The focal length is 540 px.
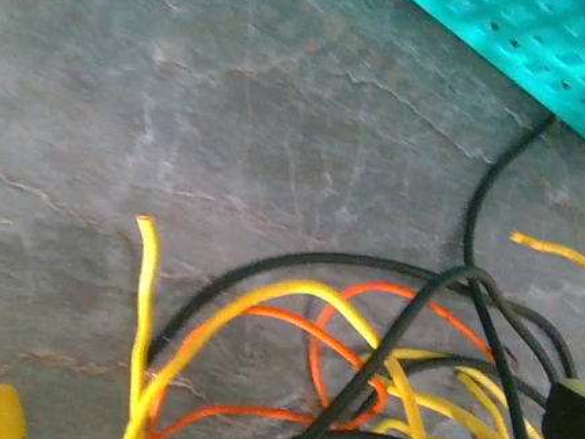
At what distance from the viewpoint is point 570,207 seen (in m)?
0.20

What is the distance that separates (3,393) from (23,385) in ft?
0.13

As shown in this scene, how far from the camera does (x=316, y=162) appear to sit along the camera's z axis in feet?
0.53

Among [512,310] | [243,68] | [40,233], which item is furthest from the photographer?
[512,310]

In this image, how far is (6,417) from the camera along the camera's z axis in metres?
0.09

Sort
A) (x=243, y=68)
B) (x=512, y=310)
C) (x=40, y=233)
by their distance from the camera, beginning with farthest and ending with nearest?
(x=512, y=310)
(x=243, y=68)
(x=40, y=233)

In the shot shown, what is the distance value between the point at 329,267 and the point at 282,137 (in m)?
0.04

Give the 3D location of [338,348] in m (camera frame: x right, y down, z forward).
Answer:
(0.013, 0.038, 0.158)

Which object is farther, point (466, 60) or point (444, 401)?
point (466, 60)

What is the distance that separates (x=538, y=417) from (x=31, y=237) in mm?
174

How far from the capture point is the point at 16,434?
0.09m

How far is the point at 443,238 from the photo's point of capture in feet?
0.58

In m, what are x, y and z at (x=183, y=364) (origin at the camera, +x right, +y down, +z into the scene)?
(-0.028, 0.037, 0.137)

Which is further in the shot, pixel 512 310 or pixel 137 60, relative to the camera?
pixel 512 310

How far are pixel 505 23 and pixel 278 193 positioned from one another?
8.1 cm

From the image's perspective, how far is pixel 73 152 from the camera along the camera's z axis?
0.432 ft

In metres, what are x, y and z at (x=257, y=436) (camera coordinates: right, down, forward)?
(-0.010, 0.059, 0.146)

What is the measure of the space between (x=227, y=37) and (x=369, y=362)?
9.8cm

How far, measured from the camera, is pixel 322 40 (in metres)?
0.16

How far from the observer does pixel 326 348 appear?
15.7 cm

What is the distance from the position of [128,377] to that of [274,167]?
0.07 metres

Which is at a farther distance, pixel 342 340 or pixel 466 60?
pixel 466 60

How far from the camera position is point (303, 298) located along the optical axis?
15.5cm
